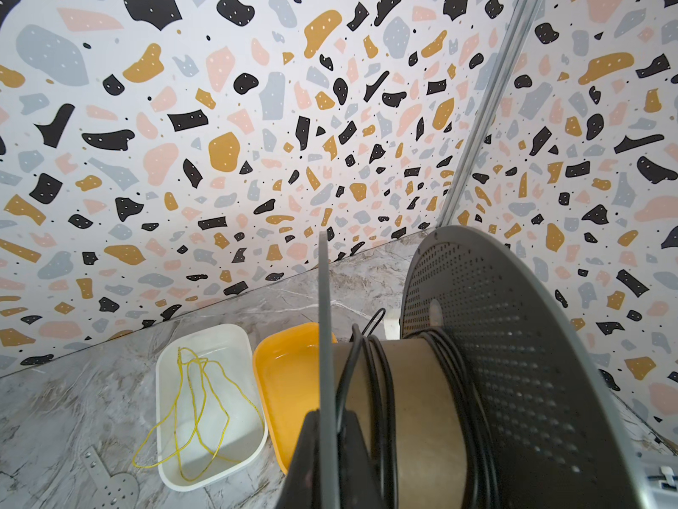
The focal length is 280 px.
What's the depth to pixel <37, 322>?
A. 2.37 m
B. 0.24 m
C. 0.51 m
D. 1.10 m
C
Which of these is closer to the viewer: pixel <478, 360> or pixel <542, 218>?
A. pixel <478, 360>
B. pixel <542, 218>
A
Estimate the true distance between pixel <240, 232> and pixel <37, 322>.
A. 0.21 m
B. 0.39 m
B
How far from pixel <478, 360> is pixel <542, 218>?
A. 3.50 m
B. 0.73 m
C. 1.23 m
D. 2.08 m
B
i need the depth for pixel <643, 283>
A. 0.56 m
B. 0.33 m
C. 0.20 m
A
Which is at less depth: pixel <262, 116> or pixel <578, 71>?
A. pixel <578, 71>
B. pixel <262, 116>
B
